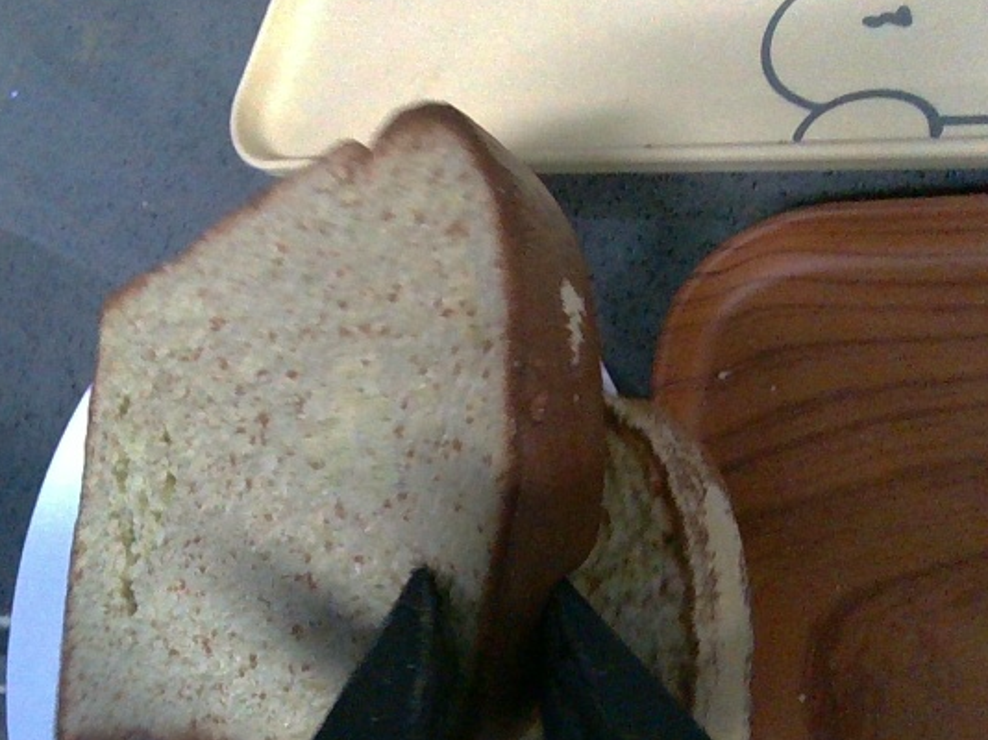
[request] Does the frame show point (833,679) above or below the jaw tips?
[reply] below
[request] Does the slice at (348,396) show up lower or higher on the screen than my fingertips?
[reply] higher
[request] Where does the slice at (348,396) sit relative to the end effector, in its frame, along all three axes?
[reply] left by 0.020 m; up by 0.017 m; forward by 0.025 m
